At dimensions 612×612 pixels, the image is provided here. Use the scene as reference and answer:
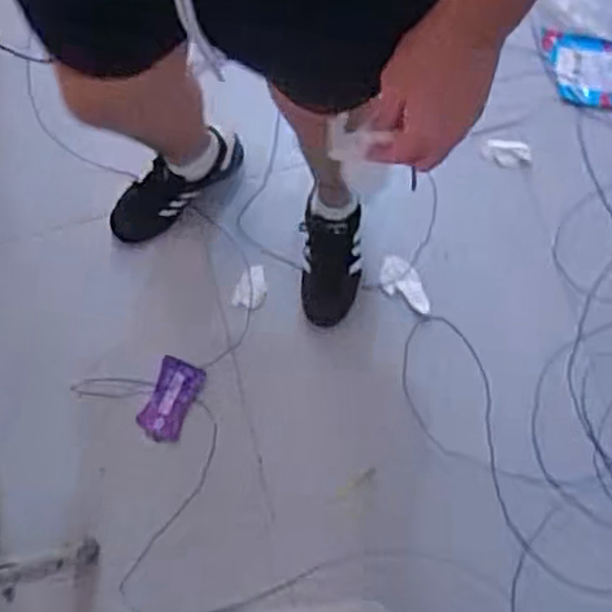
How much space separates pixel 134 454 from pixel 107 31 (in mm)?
848

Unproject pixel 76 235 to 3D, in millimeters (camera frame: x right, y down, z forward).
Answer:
(-425, -130, 1489)

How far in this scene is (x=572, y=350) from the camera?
55.52 inches

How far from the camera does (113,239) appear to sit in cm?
147.2

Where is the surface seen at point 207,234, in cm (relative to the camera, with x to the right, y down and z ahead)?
(-18.2, -13.2, 147.9)

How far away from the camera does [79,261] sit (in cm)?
147.9

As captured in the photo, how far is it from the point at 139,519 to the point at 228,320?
0.367 m

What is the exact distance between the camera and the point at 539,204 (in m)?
1.483

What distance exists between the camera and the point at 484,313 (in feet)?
4.697

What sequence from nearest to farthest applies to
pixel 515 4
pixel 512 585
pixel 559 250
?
pixel 515 4 → pixel 512 585 → pixel 559 250

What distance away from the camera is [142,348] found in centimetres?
143.0

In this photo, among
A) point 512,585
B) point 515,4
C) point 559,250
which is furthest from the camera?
point 559,250

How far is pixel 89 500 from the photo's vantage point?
142.9 cm

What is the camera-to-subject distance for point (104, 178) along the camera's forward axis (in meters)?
1.487

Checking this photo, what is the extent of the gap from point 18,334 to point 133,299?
0.221 metres

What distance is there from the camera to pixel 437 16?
58.7 cm

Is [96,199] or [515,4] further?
[96,199]

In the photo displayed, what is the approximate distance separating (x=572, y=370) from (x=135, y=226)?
2.707 feet

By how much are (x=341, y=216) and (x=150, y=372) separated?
437 mm

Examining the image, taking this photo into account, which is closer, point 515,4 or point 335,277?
point 515,4

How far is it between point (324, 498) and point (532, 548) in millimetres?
352

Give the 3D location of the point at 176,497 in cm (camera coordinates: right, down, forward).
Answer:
(-21.7, 31.8, 135.9)

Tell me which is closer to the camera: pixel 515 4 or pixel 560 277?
pixel 515 4
